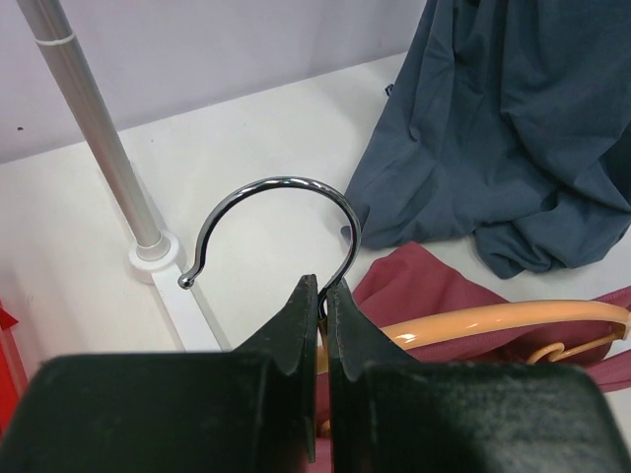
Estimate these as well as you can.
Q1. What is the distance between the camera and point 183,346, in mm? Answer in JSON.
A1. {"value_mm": 362}

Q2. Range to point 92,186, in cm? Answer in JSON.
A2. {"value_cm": 51.2}

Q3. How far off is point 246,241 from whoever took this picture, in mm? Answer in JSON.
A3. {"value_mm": 461}

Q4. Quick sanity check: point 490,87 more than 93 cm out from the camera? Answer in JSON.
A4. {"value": false}

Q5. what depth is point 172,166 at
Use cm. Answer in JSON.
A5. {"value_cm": 54.0}

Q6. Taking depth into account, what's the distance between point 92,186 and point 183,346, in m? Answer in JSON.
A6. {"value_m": 0.288}

